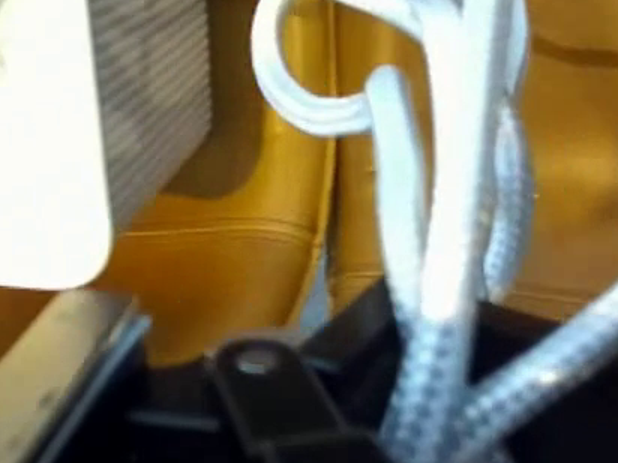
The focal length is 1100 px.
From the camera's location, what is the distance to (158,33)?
0.447m

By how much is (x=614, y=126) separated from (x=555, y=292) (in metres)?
0.086

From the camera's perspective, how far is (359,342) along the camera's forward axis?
143 mm

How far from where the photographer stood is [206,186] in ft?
1.795

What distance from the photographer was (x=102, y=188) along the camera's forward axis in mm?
401

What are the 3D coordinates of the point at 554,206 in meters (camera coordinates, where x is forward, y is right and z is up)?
(0.535, 0.116, 0.012)

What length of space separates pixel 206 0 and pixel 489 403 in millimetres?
414

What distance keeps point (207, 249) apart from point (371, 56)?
0.401 feet

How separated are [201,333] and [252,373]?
1.209 ft

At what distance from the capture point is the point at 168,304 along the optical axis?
512mm

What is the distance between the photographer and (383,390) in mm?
144

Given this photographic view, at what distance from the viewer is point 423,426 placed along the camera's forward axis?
0.137m

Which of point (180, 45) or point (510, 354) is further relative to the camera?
point (180, 45)

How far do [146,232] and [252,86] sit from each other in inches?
3.64

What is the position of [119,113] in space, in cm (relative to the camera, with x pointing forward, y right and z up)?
(41.1, -7.2, 4.5)

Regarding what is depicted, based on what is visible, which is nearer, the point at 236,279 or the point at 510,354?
the point at 510,354

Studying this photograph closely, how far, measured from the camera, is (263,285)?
516mm

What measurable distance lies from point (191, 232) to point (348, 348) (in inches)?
16.21

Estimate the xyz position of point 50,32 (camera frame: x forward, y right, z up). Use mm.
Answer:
(555, -133, 103)

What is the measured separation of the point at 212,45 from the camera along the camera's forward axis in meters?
0.528
